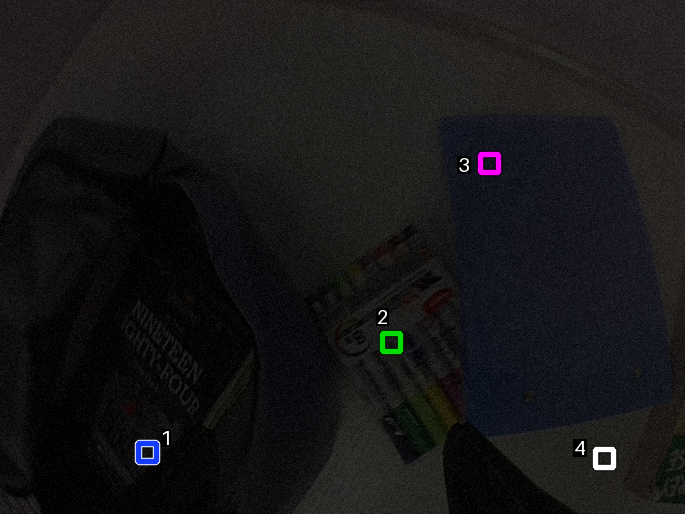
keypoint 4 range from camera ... 19.5 centimetres
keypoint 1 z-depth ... 24.0 centimetres
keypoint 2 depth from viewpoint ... 24.3 centimetres
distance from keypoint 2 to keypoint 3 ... 14.9 centimetres
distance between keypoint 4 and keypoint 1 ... 35.3 centimetres
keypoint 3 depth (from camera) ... 25.2 centimetres
